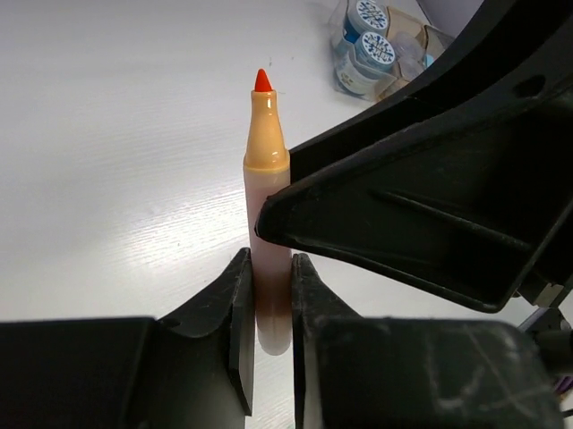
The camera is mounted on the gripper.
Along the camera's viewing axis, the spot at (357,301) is 0.424 m out.
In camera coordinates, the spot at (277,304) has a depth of 0.088 m.
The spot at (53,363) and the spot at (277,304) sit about 0.060 m from each other.
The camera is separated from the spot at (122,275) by 0.323 m.
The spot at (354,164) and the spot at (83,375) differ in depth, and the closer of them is the spot at (83,375).
